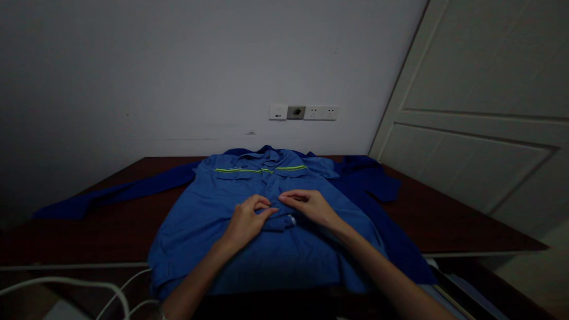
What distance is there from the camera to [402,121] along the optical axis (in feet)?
2.539

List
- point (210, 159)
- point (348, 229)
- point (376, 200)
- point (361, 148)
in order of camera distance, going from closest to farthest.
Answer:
point (348, 229) < point (376, 200) < point (210, 159) < point (361, 148)

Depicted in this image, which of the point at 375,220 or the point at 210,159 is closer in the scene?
the point at 375,220

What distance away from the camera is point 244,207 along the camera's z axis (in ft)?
0.963

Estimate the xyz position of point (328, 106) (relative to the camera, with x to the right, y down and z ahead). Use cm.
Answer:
(20.5, -33.9, 78.1)

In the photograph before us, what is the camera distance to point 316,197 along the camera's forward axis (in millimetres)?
338

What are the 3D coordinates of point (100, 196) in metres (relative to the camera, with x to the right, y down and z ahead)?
(-0.536, 0.143, 0.396)

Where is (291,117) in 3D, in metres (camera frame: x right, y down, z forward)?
(0.030, -0.276, 0.767)

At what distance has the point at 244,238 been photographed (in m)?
0.274

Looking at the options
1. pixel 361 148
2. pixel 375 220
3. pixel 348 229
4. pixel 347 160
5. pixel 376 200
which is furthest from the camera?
pixel 361 148

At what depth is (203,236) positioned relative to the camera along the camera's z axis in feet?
1.099

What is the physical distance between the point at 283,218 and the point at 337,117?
2.295 feet

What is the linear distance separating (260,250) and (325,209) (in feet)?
0.568

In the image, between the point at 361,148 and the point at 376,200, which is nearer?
the point at 376,200

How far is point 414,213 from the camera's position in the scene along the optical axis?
1.743 feet

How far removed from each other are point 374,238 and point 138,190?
2.139ft

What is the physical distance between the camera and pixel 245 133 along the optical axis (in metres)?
0.772

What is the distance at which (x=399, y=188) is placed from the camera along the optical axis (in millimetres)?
626

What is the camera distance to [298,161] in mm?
726

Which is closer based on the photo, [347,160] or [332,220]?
[332,220]

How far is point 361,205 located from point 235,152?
0.560 m

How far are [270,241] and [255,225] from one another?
99 mm

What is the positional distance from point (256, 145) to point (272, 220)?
546 mm
